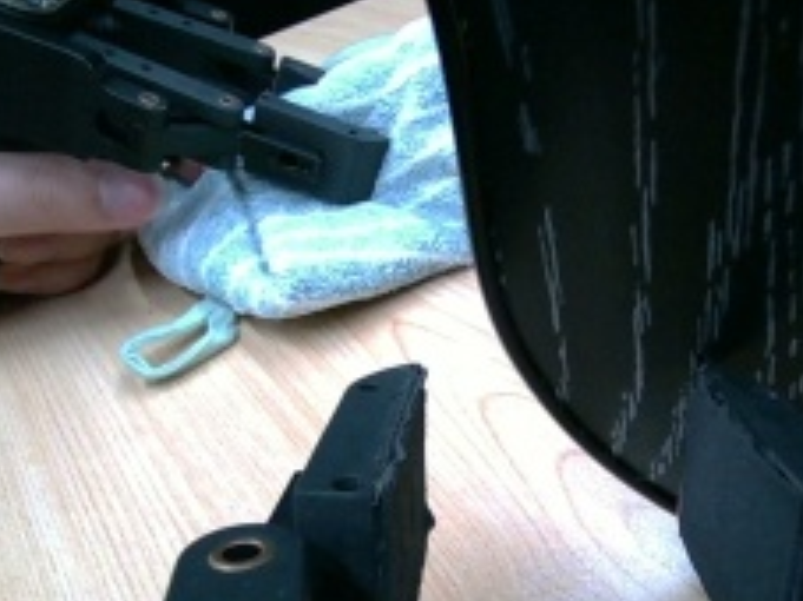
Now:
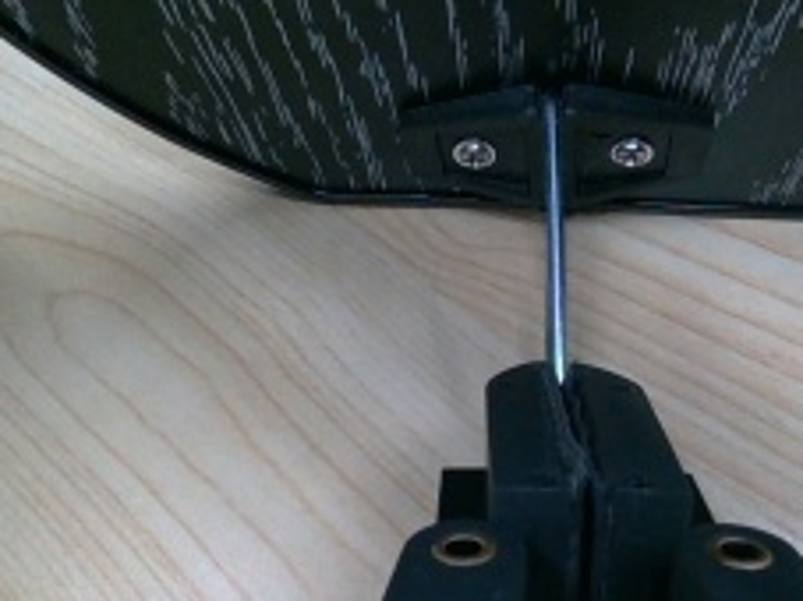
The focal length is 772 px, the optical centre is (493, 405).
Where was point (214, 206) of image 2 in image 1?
hidden
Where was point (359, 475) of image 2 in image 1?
out of view
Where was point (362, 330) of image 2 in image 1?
out of view
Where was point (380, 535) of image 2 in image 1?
out of view
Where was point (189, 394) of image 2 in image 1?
out of view
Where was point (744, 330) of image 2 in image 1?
out of view
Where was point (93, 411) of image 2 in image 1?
out of view
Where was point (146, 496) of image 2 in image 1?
out of view
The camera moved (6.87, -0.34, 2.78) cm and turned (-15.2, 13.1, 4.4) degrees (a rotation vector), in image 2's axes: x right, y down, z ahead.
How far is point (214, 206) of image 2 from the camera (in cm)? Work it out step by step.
Same point in image 1: hidden, so can't triangulate
Estimated depth: about 14.6 cm
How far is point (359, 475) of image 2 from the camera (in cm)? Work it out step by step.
Same point in image 1: out of view, so can't triangulate
Estimated depth: about 11.6 cm
